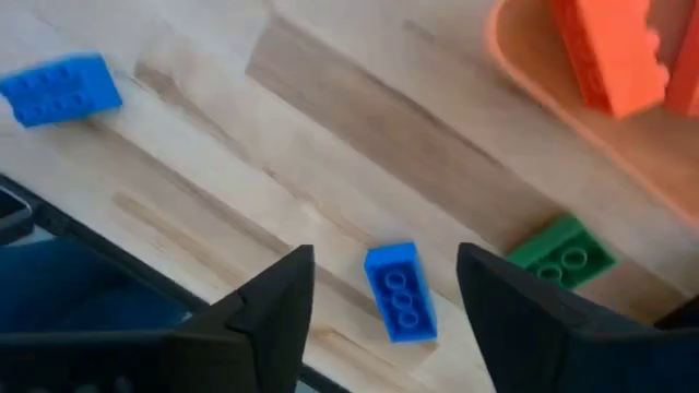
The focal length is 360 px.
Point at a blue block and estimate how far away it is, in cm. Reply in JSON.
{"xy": [401, 292], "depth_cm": 22.7}
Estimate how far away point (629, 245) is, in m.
0.209
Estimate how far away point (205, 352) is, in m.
0.044
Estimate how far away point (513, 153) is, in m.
0.201
